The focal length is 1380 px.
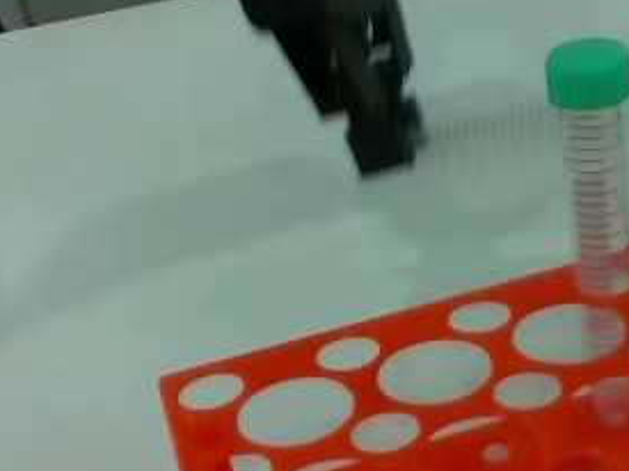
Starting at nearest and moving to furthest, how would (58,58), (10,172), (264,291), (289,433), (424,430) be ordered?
(424,430)
(289,433)
(264,291)
(10,172)
(58,58)

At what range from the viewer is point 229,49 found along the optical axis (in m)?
0.712

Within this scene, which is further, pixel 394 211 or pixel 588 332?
pixel 394 211

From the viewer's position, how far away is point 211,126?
636 millimetres

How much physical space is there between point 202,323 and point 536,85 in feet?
0.701

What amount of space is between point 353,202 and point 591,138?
0.735ft

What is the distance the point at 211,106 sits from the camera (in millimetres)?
655

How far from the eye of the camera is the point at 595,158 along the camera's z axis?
1.130 ft

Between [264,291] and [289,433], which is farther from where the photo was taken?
[264,291]

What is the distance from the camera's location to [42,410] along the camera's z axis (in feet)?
1.536

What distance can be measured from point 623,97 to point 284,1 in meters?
0.157

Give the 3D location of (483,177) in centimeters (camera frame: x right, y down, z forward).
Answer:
(6.9, -2.4, 56.1)

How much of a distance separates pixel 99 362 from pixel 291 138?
0.548ft

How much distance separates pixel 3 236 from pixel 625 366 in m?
0.315

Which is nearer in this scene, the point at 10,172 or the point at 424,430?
the point at 424,430

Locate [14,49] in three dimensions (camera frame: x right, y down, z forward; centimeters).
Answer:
(-15.4, -9.6, 74.8)

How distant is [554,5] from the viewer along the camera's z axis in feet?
2.298

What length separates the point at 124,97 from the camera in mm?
679

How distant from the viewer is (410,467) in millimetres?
325

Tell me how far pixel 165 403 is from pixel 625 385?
115mm

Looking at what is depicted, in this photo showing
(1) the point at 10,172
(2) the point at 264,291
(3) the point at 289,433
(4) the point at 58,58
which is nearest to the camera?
(3) the point at 289,433

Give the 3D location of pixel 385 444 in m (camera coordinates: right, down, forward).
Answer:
(0.017, 0.052, 0.343)

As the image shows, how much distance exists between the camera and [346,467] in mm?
331
